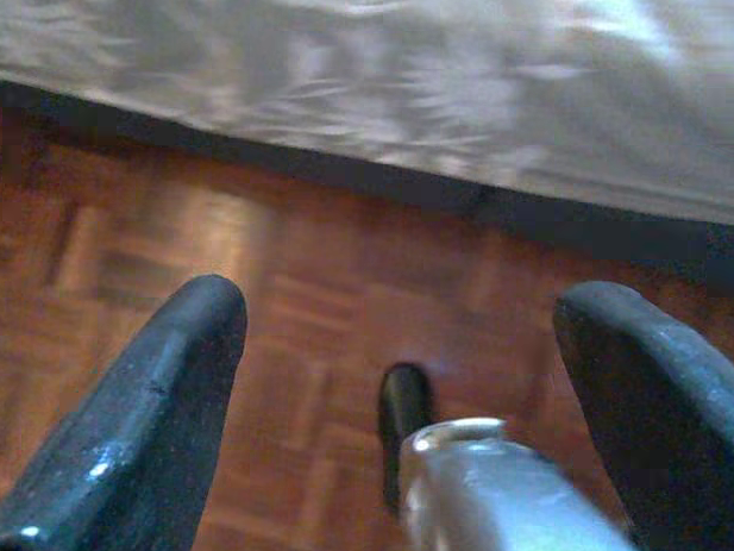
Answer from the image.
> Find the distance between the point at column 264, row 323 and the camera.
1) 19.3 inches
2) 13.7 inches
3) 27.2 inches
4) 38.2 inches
3) 27.2 inches
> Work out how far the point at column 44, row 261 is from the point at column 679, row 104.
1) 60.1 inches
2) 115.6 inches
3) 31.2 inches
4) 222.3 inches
3) 31.2 inches
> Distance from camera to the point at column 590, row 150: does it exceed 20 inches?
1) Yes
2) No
2) No
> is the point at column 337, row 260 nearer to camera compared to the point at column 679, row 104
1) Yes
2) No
2) No
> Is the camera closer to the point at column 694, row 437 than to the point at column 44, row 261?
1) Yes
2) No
1) Yes
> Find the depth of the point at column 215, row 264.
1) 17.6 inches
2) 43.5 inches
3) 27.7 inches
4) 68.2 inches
3) 27.7 inches
